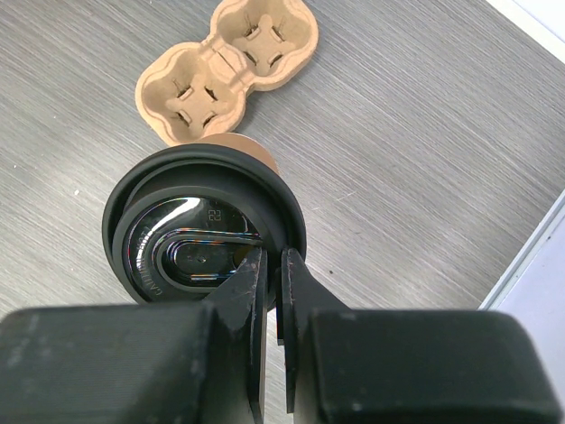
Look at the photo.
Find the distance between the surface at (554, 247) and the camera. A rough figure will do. 470 millimeters
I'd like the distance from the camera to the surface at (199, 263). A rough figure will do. 145 millimeters
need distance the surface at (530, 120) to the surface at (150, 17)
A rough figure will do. 514 millimeters
